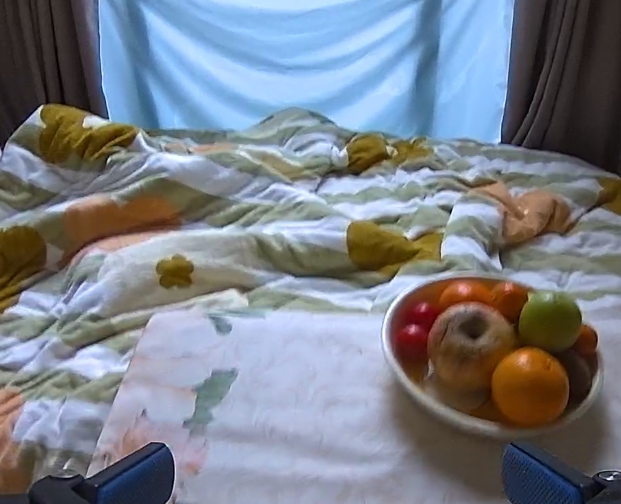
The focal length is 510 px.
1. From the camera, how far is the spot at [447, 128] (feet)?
5.2
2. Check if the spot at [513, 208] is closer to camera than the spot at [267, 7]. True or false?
True.
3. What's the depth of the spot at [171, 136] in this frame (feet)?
4.5
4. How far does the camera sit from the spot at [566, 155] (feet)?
4.4
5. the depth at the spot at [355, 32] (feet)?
4.8
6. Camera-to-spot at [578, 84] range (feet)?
4.3
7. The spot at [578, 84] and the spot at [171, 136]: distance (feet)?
3.9
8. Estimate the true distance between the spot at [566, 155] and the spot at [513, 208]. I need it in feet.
1.7
